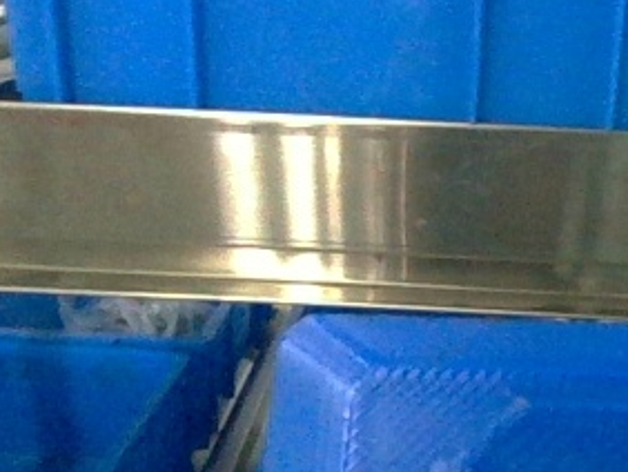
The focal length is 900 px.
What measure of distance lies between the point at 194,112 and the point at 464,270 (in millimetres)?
149

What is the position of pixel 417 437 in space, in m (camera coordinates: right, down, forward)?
(0.008, 0.015, 0.067)

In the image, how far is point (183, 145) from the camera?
0.445 metres

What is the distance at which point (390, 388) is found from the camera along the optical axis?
0.069 metres

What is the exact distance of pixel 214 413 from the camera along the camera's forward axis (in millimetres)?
1194

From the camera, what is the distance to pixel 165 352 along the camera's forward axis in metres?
1.092

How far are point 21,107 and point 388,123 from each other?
17.1 cm

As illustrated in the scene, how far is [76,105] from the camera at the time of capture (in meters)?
0.451

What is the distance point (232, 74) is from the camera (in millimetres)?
448

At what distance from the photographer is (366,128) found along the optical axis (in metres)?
0.427

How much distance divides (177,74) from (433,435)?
40.3 centimetres

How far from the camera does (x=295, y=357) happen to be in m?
0.073

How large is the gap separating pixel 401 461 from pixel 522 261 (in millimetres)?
389

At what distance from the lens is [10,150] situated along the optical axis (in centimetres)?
46.3

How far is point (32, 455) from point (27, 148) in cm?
78.5

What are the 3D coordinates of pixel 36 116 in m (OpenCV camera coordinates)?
(-0.127, -0.054, 0.453)

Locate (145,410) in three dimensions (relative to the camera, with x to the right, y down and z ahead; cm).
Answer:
(-17.3, 18.5, 96.7)
